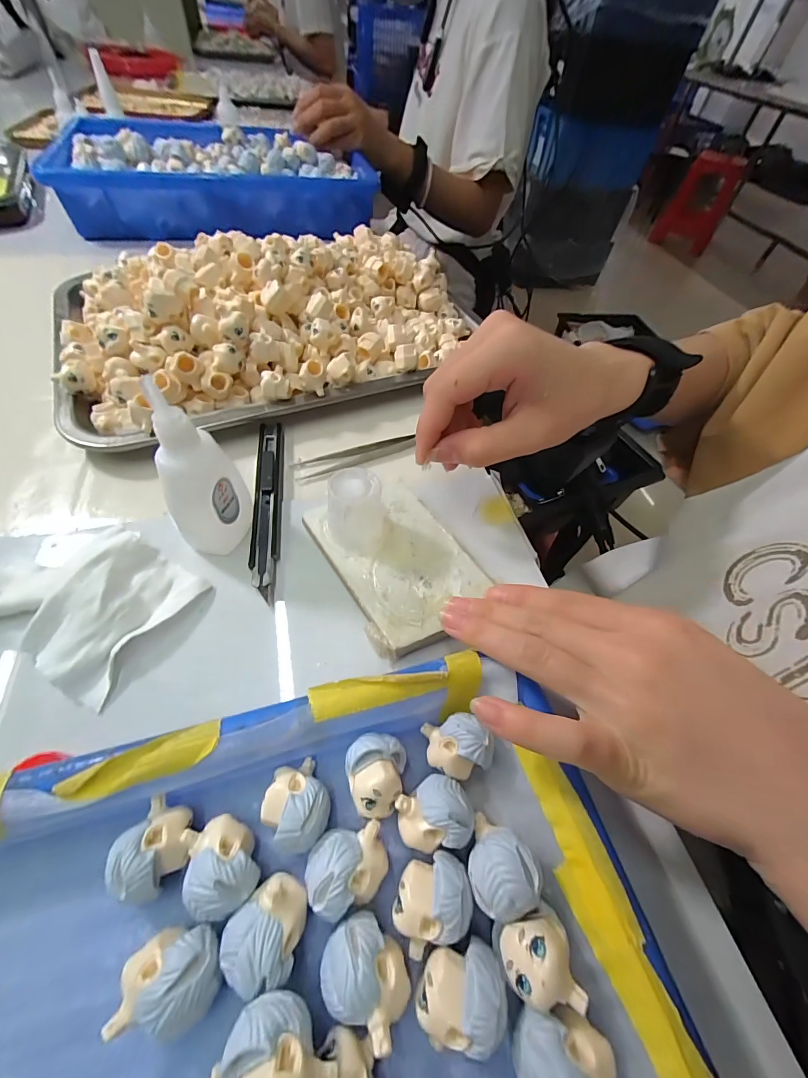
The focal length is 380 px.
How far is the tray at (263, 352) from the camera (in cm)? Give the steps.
Edge pixels: (55, 421), (474, 324)
Physical size parallel to the image plane: about 36.6 cm
Size in the image = sqrt((474 - 55)^2 + (421 - 324)^2) = 430 px
Distance from the camera = focal length * physical size / size in the image = 380 * 36.6 / 430 = 32.3 cm
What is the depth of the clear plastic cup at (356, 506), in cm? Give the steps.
Edge pixels: (357, 466), (357, 554)
Physical size parallel to the image plane: about 4.9 cm
Size in the image = 554 - 466 = 88 px
Distance from the camera = focal length * physical size / size in the image = 380 * 4.9 / 88 = 21.2 cm
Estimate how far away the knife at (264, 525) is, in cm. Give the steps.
Edge pixels: (275, 421), (260, 594)
Physical size parallel to the image plane: about 11.0 cm
Size in the image = sqrt((275 - 260)^2 + (594 - 421)^2) = 174 px
Distance from the camera = focal length * physical size / size in the image = 380 * 11.0 / 174 = 24.0 cm
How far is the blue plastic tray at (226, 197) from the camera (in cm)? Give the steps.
Edge pixels: (34, 177), (378, 177)
Physical size parallel to the image plane: about 46.4 cm
Size in the image = 378 - 34 = 344 px
Distance from the camera = focal length * physical size / size in the image = 380 * 46.4 / 344 = 51.3 cm
